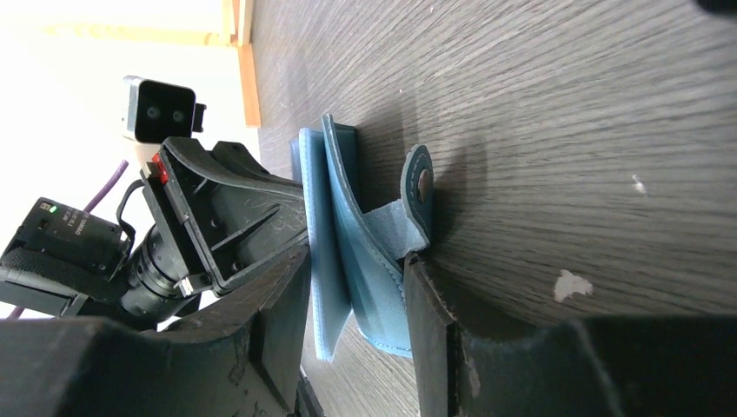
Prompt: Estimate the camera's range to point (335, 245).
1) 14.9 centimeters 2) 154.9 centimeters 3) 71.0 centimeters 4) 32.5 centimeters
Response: 1)

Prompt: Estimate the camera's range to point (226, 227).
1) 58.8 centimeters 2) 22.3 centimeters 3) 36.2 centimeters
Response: 2)

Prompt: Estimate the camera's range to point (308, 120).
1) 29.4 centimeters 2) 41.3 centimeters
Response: 1)

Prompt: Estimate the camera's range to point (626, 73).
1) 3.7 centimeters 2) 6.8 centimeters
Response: 2)

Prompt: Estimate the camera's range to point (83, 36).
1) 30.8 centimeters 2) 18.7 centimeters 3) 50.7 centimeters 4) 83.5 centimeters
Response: 3)

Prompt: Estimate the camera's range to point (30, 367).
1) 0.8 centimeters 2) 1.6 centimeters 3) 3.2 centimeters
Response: 3)

